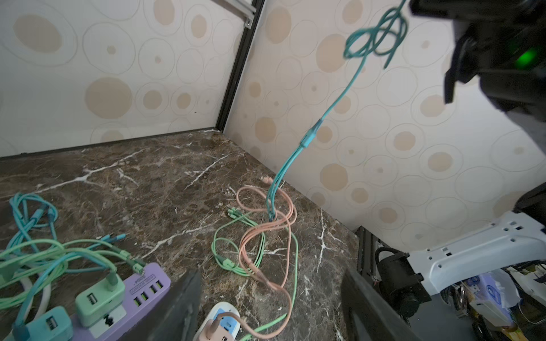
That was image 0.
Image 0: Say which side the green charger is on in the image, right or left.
left
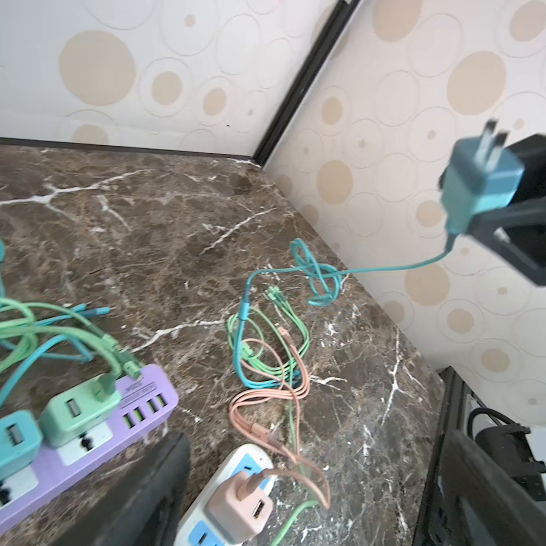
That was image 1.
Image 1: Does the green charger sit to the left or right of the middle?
left
